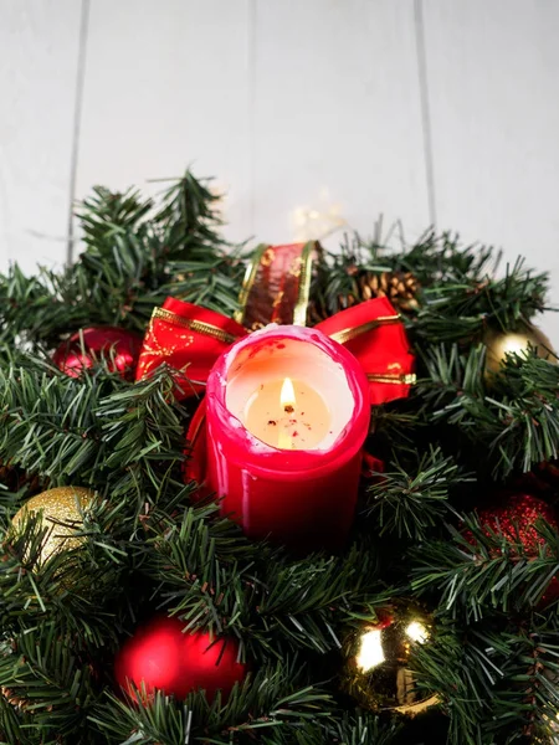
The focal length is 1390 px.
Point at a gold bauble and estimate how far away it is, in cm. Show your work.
Position in the image: (386, 661)
Opposite edges: (377, 710), (399, 601)
Apparent size = sqrt((399 - 377)^2 + (710 - 601)^2) = 111 px
True size ≈ 4.8 cm
Depth = focal length * true size / apparent size = 1390 * 4.8 / 111 = 60.1 cm
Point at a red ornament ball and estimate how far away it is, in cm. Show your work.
Position in the image: (177, 661)
Opposite edges: (117, 656), (245, 666)
Apparent size = sqrt((245 - 117)^2 + (666 - 656)^2) = 128 px
True size ≈ 5.4 cm
Depth = focal length * true size / apparent size = 1390 * 5.4 / 128 = 58.6 cm
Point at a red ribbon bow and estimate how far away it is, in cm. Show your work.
Position in the image: (288, 281)
Opposite edges: (149, 323), (405, 333)
Apparent size = sqrt((405 - 149)^2 + (333 - 323)^2) = 256 px
True size ≈ 12.4 cm
Depth = focal length * true size / apparent size = 1390 * 12.4 / 256 = 67.3 cm
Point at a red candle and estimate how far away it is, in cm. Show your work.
Position in the image: (288, 436)
Opposite edges: (281, 327), (298, 550)
Apparent size = sqrt((298 - 281)^2 + (550 - 327)^2) = 224 px
True size ≈ 9.9 cm
Depth = focal length * true size / apparent size = 1390 * 9.9 / 224 = 61.4 cm
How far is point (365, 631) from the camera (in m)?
0.607
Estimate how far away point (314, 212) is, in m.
0.970
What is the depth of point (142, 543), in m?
0.590
